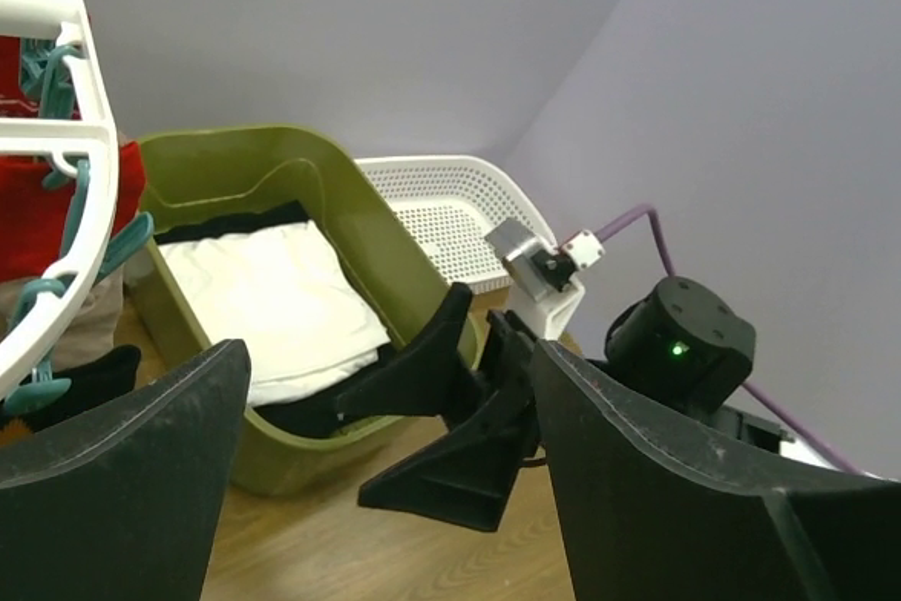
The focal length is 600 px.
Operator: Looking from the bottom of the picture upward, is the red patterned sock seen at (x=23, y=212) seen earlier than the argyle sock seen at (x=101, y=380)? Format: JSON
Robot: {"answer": "no"}
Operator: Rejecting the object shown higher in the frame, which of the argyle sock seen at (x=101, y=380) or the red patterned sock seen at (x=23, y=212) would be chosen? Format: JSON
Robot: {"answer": "the argyle sock"}
